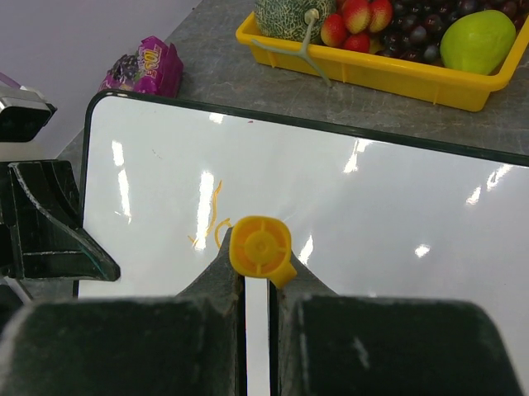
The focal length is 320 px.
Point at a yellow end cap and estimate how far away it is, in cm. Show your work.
Location: (261, 241)
Edge pixels: (229, 252), (290, 252)
Size in the image = 290 - 229 = 61 px
Physical size ≈ 1.6 cm
Distance from the camera = focal length × physical size / size in the image = 320 × 1.6 / 61 = 8.4 cm
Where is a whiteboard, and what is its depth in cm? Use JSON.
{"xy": [386, 219], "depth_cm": 19.2}
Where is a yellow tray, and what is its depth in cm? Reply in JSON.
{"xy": [461, 90], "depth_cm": 36.1}
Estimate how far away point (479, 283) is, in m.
0.179
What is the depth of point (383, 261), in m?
0.196
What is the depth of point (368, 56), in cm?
39.6
